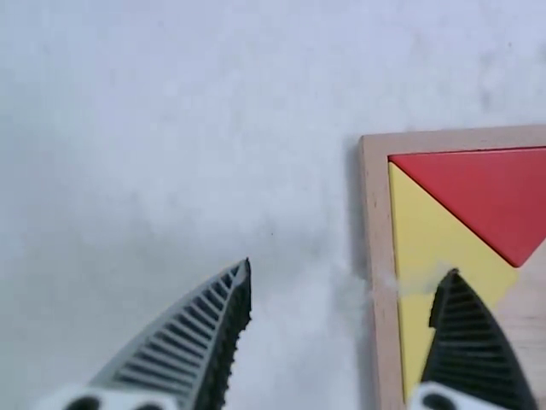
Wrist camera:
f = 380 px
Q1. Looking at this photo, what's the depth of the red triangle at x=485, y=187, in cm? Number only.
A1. 15.7

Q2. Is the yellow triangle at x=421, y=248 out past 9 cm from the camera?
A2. Yes.

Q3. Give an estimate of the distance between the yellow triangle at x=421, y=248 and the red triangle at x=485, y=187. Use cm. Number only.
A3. 3.5

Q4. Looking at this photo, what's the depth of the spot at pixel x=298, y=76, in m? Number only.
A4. 0.173

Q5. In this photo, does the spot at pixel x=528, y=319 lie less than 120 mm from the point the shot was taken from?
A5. No.

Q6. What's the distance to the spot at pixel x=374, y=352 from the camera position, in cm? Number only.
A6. 15.5

